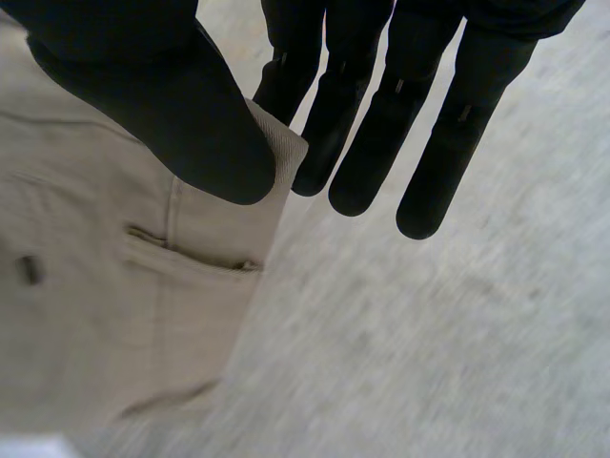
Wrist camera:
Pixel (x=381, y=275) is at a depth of 0.581 m.
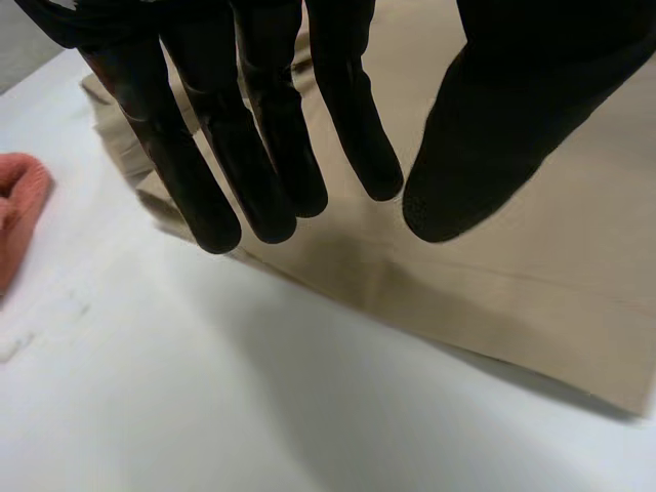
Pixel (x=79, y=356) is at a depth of 0.234 m.
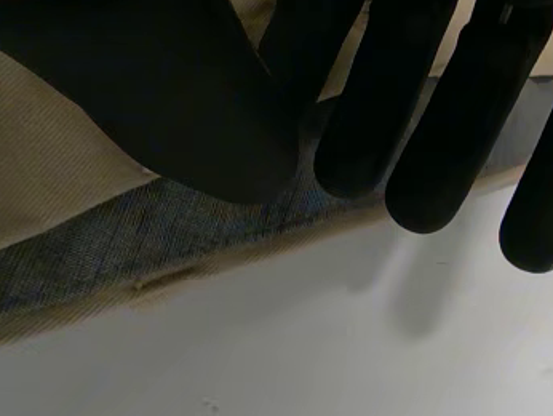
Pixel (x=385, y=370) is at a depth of 0.146 m.
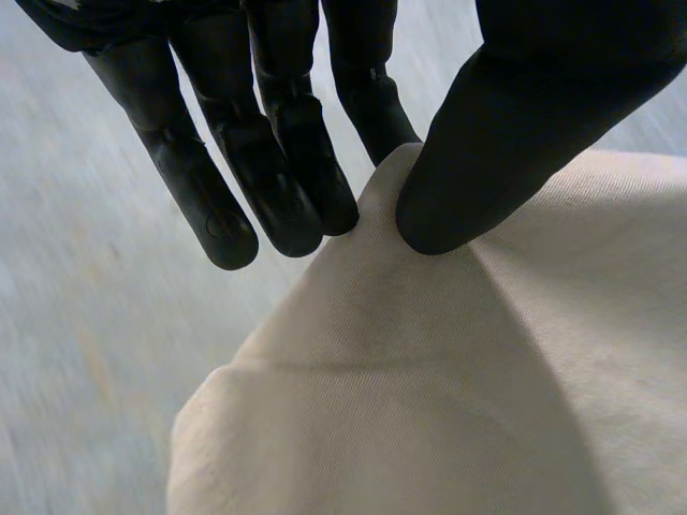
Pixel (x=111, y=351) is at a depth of 0.567 m.
